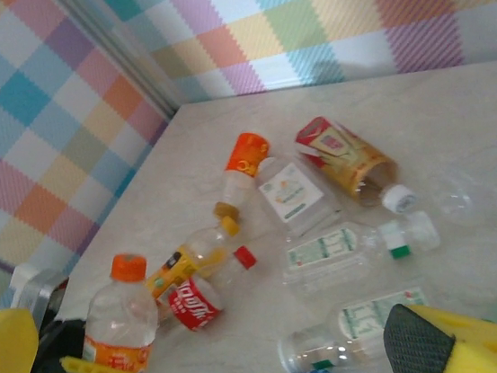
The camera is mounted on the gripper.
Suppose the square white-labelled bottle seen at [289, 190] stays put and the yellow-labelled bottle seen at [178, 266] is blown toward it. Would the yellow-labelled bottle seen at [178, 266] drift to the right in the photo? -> Yes
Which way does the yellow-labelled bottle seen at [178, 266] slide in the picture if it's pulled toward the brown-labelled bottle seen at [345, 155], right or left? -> Right
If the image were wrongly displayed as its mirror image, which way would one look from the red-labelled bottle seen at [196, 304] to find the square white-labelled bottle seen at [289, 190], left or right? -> Left
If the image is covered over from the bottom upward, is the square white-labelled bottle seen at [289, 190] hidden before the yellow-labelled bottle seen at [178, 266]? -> No
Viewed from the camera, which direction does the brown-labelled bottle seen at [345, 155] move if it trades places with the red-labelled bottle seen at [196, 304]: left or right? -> Left
